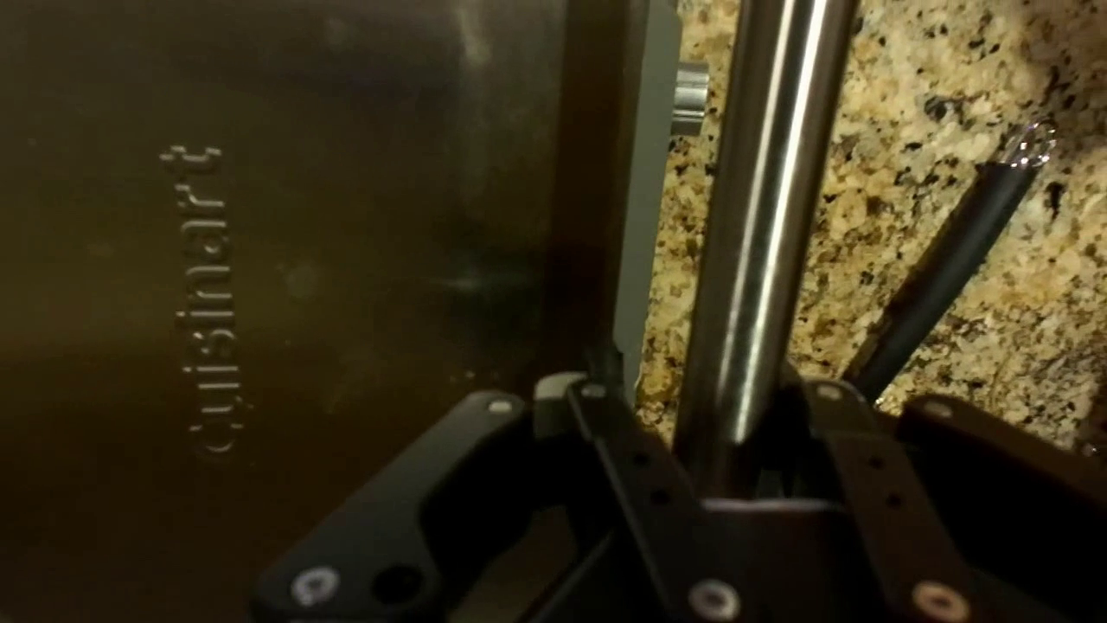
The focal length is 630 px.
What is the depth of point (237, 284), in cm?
15.4
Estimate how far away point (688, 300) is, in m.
0.35
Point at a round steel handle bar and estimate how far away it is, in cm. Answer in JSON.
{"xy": [765, 208], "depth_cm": 11.7}
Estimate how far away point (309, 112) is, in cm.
14.4
